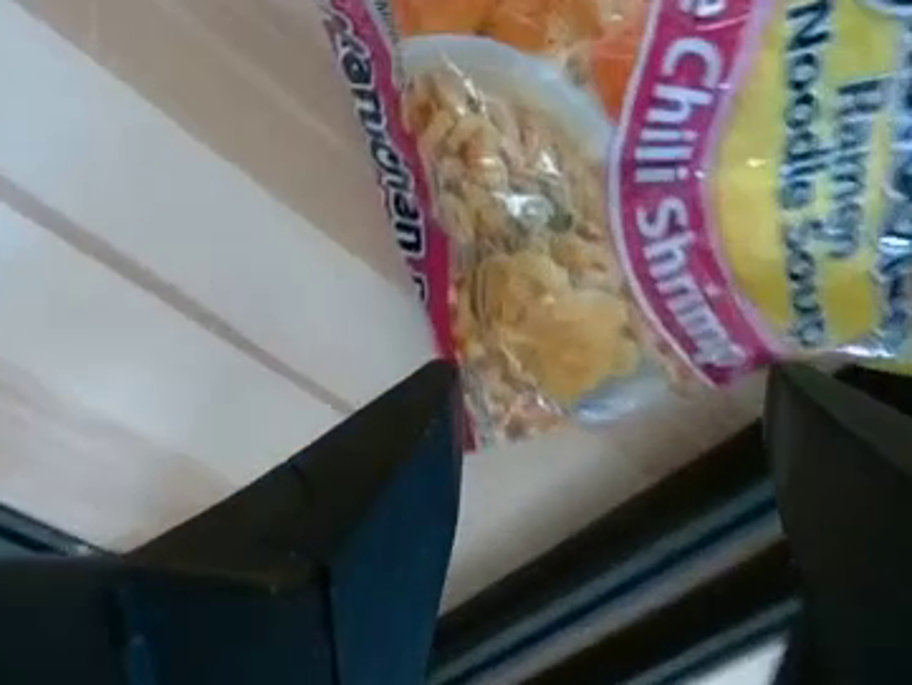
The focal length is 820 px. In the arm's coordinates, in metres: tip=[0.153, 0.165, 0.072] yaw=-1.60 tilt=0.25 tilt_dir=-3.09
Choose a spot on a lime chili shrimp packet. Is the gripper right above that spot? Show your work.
Lime chili shrimp packet: pixel (610, 99)
Where the gripper would land: (597, 209)
Gap right in the image ≈ 0.001 m
Gap up in the image ≈ 0.020 m
Image right, in the arm's axes = (cos(yaw), sin(yaw)) = (cos(-1.60), sin(-1.60)) = (-0.029, -1.000)
Image up, in the arm's axes = (-sin(yaw), cos(yaw)) = (1.000, -0.029)
Move = gap right × image right + gap up × image up = 0.001 × (-0.029, -1.000) + 0.020 × (1.000, -0.029) = (0.020, -0.002) m
Target = tip + move = (0.153, 0.165) + (0.020, -0.002) = (0.173, 0.163) m
Length of the move = √(0.020² + (-0.002)²) = 0.02010 m
Lined up (within 0.02 m)? 0.02010 ≥ 0.02, so no
